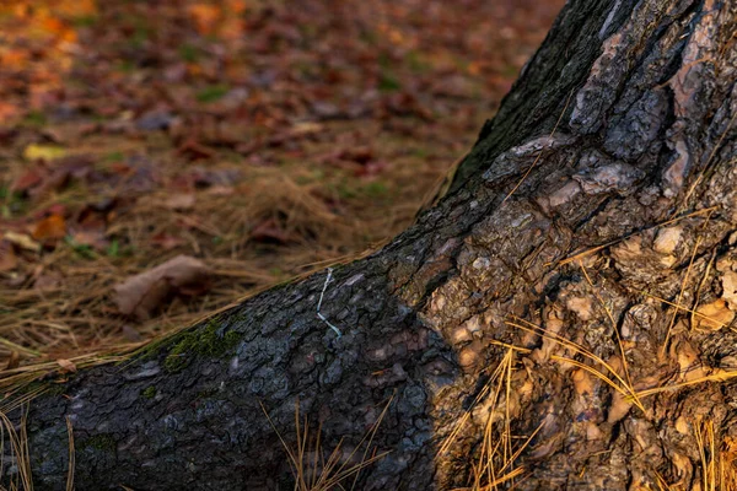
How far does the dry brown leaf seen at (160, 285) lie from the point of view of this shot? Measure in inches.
About 33.9 inches.

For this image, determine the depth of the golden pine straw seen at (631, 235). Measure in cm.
About 61.6 centimeters.

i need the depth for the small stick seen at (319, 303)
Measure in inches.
About 26.9 inches.

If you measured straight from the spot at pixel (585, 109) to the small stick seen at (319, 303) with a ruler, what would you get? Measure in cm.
About 22.9 centimeters.

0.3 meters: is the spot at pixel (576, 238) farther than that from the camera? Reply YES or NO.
YES.

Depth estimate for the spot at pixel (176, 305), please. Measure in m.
About 0.870 meters.

